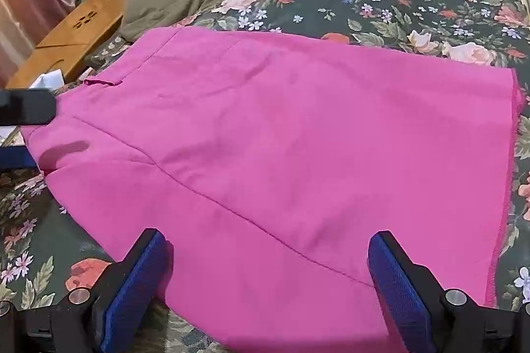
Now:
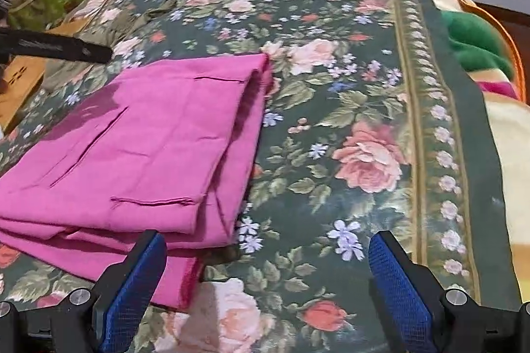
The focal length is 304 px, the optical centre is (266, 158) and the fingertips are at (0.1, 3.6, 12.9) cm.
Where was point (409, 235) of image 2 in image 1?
out of view
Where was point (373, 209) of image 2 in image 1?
out of view
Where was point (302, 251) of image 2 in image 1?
[497, 301]
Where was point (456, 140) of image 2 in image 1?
out of view
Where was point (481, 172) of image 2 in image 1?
out of view
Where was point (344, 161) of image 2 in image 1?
out of view
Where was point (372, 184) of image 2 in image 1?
out of view
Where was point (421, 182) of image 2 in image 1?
out of view
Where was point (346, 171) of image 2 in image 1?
out of view
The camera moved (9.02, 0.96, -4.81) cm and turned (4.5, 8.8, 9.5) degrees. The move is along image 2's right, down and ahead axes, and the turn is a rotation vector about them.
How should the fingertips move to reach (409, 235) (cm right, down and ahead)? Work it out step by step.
Match in image 1: out of view, so can't triangulate
Depth ≈ 15.7 cm
Right of the camera ≈ 8.2 cm
Down from the camera ≈ 4.4 cm
From the fingertips = (right, down, depth) − fingertips = (8.2, 4.4, 15.7) − (0.1, 3.6, 12.9) = (8.1, 0.8, 2.8) cm
If I closed now, would that point be between the fingertips? no
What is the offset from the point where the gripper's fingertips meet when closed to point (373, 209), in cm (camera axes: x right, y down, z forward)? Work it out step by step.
Match in image 1: out of view, so can't triangulate
Depth ≈ 17.5 cm
Right of the camera ≈ 6.5 cm
Down from the camera ≈ 3.1 cm
From the fingertips = (right, down, depth) − fingertips = (6.5, 3.1, 17.5) − (0.1, 3.6, 12.9) = (6.4, -0.5, 4.6) cm
If I closed now, would that point be between the fingertips? no
